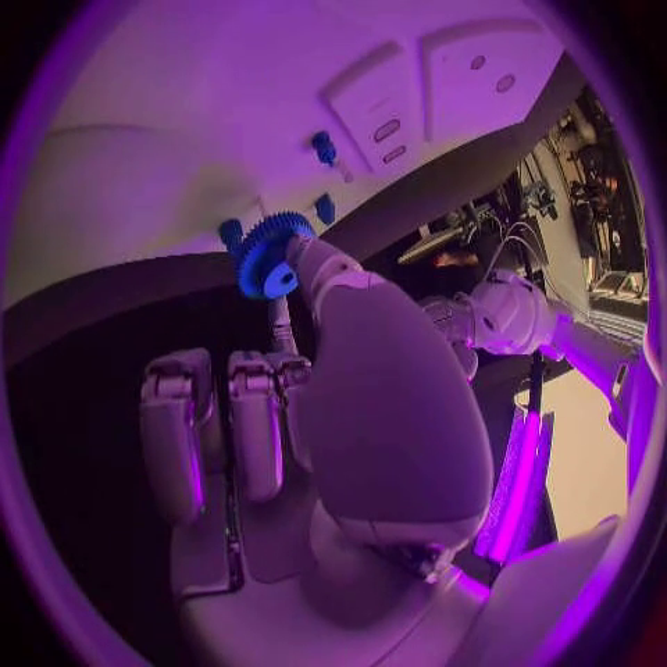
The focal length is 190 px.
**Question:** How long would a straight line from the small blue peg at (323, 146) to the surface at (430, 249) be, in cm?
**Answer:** 159 centimeters

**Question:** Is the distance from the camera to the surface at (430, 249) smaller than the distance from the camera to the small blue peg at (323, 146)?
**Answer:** No

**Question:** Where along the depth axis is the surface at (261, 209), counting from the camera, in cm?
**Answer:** 15 centimeters

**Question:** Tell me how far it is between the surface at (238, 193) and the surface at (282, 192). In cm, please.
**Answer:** 4 centimeters

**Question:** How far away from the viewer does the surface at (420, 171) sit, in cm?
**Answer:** 20 centimeters

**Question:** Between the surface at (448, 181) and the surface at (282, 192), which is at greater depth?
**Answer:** The surface at (448, 181)

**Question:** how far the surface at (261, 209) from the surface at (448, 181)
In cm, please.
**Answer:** 32 centimeters

